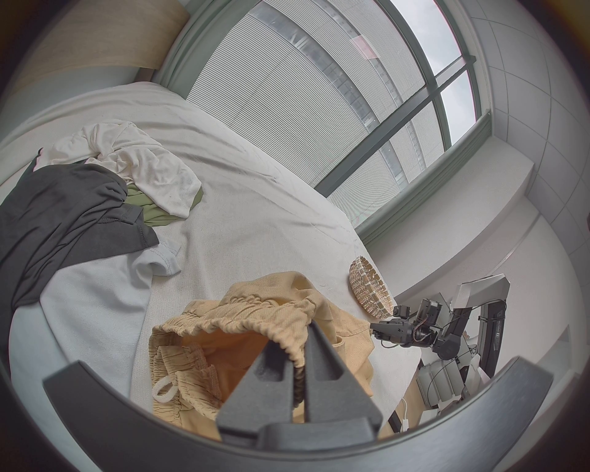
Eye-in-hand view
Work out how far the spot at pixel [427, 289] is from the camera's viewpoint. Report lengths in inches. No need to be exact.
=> 71
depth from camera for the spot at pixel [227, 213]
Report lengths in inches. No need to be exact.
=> 15
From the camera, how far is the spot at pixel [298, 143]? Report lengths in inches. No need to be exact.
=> 47
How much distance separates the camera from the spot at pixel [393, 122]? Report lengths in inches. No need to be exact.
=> 42
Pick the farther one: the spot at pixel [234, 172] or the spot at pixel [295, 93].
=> spot at pixel [295, 93]
